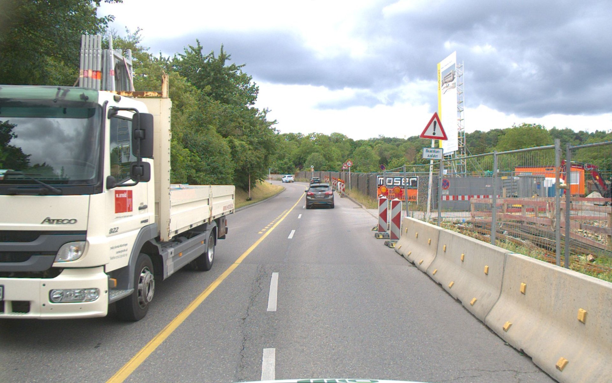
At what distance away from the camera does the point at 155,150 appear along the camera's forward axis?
675 cm

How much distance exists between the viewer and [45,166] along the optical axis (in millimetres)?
6478

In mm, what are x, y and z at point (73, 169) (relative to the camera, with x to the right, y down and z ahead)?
(-3010, -229, 6513)

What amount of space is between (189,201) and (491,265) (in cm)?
413

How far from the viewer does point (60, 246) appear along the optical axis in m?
5.21

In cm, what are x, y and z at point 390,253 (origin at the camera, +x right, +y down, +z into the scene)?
(190, 148, 1227)

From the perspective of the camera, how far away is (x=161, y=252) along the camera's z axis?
6.54 m

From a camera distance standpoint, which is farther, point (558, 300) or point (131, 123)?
point (131, 123)

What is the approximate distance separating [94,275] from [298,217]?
63.7ft

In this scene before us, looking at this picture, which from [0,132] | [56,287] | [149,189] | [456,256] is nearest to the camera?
[56,287]

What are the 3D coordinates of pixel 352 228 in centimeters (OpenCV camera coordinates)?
(151, 140, 1887)

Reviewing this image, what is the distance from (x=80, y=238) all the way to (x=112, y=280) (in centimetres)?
51

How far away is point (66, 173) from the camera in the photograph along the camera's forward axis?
21.5 ft

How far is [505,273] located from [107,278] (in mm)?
4437

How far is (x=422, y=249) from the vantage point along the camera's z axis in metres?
10.7

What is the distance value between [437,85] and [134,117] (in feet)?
96.7

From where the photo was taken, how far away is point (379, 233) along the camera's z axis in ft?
52.6

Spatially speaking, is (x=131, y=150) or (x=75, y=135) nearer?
(x=131, y=150)

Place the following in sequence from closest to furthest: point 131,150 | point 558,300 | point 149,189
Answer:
point 558,300, point 131,150, point 149,189

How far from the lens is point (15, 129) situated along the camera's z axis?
6.74 metres

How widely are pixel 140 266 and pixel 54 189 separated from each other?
1.29 m

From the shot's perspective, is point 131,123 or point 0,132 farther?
point 0,132

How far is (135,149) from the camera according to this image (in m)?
6.52
